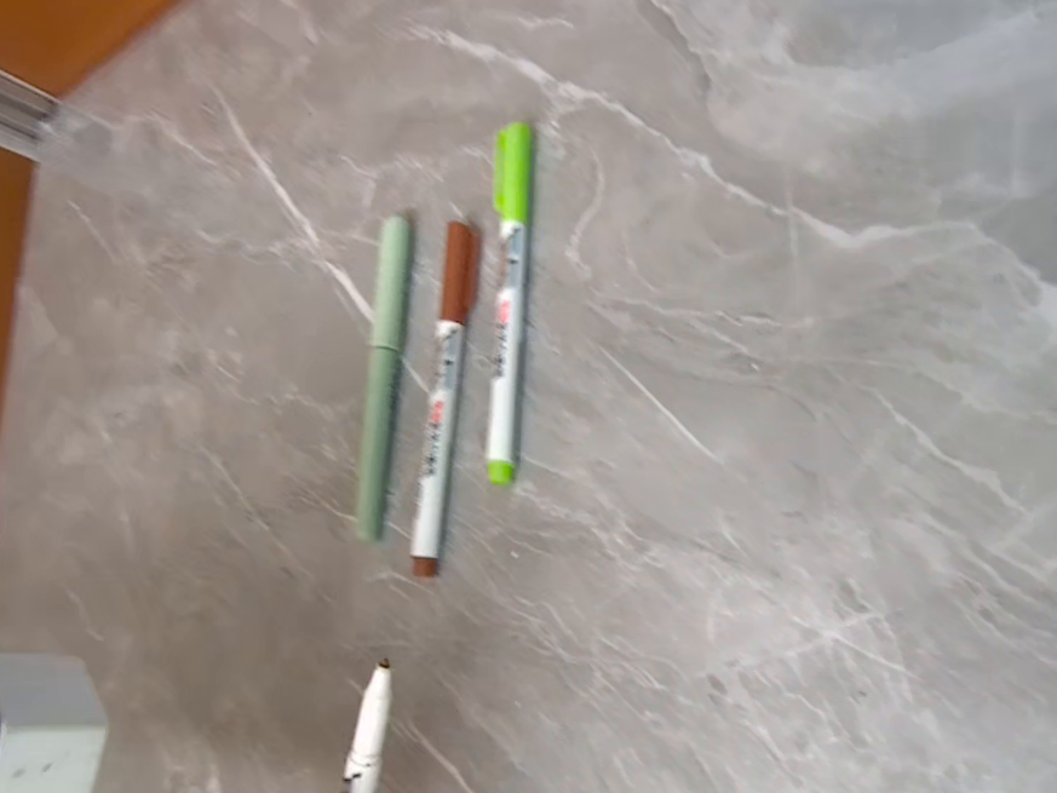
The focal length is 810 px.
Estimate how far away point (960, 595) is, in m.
0.222
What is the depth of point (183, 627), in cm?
43.5
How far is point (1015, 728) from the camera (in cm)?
21.0
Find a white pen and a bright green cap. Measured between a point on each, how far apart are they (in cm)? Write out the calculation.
White pen: at (460, 270), depth: about 34.4 cm
Bright green cap: at (516, 139), depth: about 33.5 cm
Offset in the image plane: about 5.4 cm
Depth offset = 34.4 - 33.5 = 0.9 cm
Total distance = sqrt(offset in the image plane^2 + depth offset^2) = sqrt(5.4^2 + 0.9^2) = 5.5 cm
